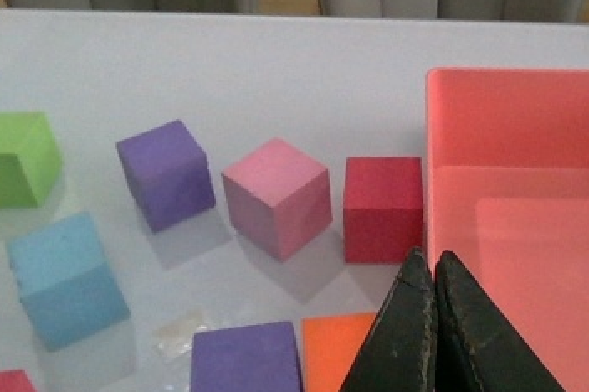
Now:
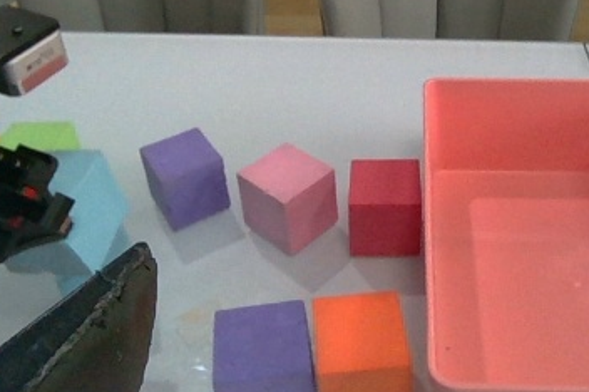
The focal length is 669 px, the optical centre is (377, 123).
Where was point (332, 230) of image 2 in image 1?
[325, 232]
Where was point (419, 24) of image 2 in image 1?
[419, 2]
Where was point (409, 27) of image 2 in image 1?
[409, 6]
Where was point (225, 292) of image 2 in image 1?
[207, 303]
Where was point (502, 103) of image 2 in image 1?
[512, 95]
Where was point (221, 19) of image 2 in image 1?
out of view
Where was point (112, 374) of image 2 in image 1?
on the gripper
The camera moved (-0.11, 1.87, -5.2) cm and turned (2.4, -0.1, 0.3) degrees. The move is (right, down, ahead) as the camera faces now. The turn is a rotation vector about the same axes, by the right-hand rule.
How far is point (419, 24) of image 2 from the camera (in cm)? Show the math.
Match in image 1: (419, 2)
Lens distortion: small
Corrected for the turn = (419, 2) rotated by (-2.4, 0.1, -0.3) degrees = (419, 31)
Parallax in y = 31 - 24 = 7 px, too small to triangulate
Depth ~ 126.5 cm
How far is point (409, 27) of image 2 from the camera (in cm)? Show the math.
Match in image 1: (409, 6)
Lens distortion: small
Corrected for the turn = (409, 6) rotated by (-2.4, 0.1, -0.3) degrees = (409, 35)
Parallax in y = 35 - 27 = 8 px, too small to triangulate
Depth ~ 126.9 cm
